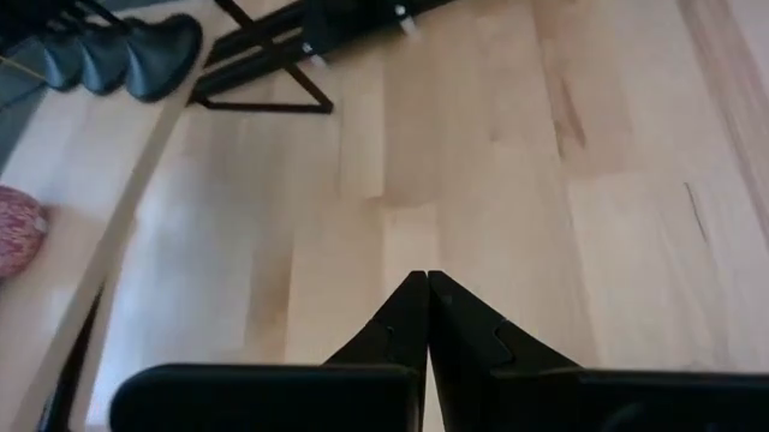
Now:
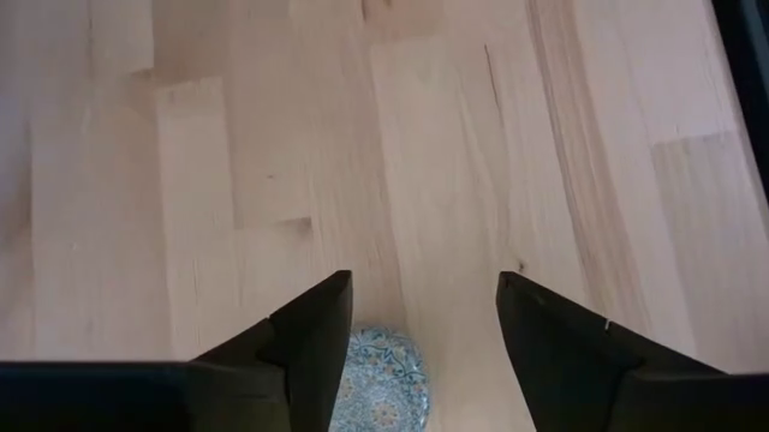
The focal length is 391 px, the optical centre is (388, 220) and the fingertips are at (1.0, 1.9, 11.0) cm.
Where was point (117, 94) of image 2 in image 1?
[354, 214]
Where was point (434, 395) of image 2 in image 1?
out of view
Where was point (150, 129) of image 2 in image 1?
[378, 241]
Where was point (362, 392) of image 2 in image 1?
out of view
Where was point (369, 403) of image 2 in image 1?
out of view
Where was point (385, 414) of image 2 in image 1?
out of view
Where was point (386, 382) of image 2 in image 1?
out of view
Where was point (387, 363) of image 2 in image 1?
out of view
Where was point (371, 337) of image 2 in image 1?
out of view
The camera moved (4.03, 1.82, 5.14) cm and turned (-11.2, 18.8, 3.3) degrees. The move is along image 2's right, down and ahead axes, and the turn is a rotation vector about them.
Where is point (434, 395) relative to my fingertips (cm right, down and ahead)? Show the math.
In image 1: out of view, so can't triangulate
Estimated depth ≈ 20.6 cm
Right of the camera = (x − centre x) × depth ÷ focal length = (434 − 388) × 20.6 ÷ 391 = 2.4 cm
Down from the camera = (y − centre y) × depth ÷ focal length = (395 − 220) × 20.6 ÷ 391 = 9.2 cm
From the fingertips = (right, down, depth) − fingertips = (2.4, 9.2, 20.6) − (1.0, 1.9, 11.0) = (1.4, 7.3, 9.6) cm
Would closing now pinch that exact spot? no
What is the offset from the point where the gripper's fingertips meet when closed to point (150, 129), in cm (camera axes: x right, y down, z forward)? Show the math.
In image 1: (378, 241)
Lens distortion: small
Corrected for the turn = (378, 241) rotated by (11.2, -18.8, -3.3) degrees = (242, 167)
Disparity in x = 242 − 150 = 92 px
Pixels from centre = 242 − 388 = -146 px
Depth = (focal length × move right − pixels from centre × move ahead) ÷ disparity = (391 × 4.03 − (-146) × 5.14) ÷ 92 = (1575.73 − (-750.44)) ÷ 92 = 2326.17 ÷ 92 = 25.3 cm
Right of the camera ≈ -15.6 cm
Down from the camera ≈ -6.0 cm
From the fingertips = (right, down, depth) − fingertips = (-15.6, -6.0, 25.3) − (1.0, 1.9, 11.0) = (-16.6, -7.9, 14.3) cm
Would closing now pinch that exact spot? no
